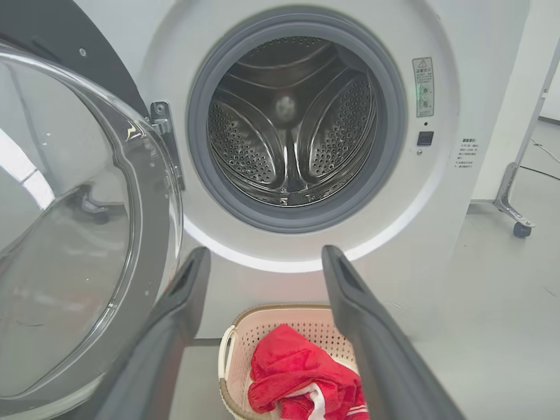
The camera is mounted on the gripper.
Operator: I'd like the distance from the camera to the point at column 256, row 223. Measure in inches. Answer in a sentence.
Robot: The range from the camera to the point at column 256, row 223 is 19.2 inches.
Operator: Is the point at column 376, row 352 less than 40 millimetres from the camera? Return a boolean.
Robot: False
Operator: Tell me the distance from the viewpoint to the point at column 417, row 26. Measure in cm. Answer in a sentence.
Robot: Looking through the camera, the point at column 417, row 26 is about 34.8 centimetres away.
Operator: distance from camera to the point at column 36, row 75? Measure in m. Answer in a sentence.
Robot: In this image, the depth of the point at column 36, row 75 is roughly 0.177 metres.
